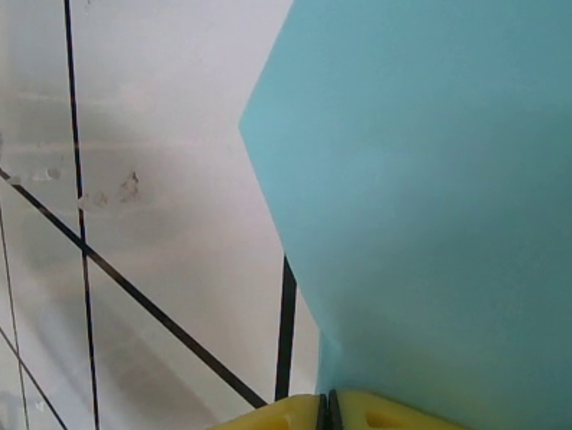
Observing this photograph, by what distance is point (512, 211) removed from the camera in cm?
6.4

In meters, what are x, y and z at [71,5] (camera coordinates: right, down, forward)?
(-0.058, -0.057, 0.157)

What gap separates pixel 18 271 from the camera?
260 mm

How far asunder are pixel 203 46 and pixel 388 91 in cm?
4.9

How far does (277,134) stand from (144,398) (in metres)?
0.109

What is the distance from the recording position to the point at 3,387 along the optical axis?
34.2 centimetres

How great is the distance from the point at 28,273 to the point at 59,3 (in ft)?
0.419

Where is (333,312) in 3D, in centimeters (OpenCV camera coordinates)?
(0.8, 1.6, 9.1)

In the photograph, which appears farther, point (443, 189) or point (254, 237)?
point (254, 237)

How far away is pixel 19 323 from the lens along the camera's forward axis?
27.8 cm

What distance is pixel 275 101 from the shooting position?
0.093 m

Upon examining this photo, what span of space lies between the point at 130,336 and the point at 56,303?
0.217 ft

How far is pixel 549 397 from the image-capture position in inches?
2.58

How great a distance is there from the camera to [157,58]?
125 millimetres

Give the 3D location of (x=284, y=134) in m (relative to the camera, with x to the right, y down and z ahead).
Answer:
(0.000, -0.013, 0.093)

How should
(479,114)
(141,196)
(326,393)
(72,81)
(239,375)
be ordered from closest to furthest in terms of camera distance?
1. (479,114)
2. (326,393)
3. (239,375)
4. (141,196)
5. (72,81)

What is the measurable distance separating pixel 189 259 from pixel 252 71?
0.050 meters

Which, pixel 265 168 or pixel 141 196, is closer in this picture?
pixel 265 168

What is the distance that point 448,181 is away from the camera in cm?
7.0

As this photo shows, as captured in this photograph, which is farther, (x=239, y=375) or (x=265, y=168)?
(x=239, y=375)

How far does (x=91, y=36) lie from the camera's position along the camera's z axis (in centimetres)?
15.0

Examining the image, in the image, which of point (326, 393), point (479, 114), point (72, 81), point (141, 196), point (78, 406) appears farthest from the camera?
point (78, 406)

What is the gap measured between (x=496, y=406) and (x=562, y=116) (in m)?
0.038
